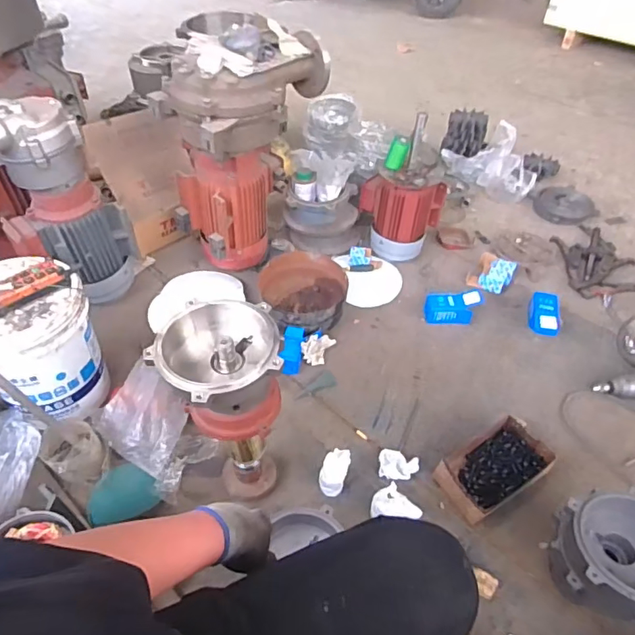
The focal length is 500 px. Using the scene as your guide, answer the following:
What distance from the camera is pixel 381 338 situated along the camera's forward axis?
1401 mm

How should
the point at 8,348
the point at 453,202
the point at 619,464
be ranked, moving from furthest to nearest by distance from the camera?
1. the point at 453,202
2. the point at 619,464
3. the point at 8,348

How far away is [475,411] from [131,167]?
124.1 cm

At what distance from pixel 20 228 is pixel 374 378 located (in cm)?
97.8

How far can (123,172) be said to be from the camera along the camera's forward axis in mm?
1561

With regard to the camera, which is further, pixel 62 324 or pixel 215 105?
pixel 215 105

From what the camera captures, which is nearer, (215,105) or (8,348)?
(8,348)

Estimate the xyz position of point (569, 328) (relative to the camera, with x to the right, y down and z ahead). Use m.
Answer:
(0.705, 0.037, 1.460)

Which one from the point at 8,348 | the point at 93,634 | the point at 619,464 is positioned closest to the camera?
the point at 93,634

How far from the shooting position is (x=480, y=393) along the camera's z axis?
4.273ft

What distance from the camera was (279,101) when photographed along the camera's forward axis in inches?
49.72

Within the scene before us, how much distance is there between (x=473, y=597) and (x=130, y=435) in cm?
85.1

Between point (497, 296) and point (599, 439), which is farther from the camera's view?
point (497, 296)

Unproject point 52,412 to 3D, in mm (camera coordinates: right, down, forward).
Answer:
(-596, 215, 1074)

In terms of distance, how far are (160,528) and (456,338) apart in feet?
3.445

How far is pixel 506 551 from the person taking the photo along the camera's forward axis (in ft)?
3.257

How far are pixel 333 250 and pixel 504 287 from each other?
538 mm

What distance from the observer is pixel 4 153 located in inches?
44.09

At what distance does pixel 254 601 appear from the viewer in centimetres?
46.1

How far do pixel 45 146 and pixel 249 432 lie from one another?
82.0cm

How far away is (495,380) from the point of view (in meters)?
1.317

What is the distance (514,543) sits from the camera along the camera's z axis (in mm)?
1009

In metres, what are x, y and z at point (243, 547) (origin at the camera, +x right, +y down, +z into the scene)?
(-0.087, 0.270, 0.566)
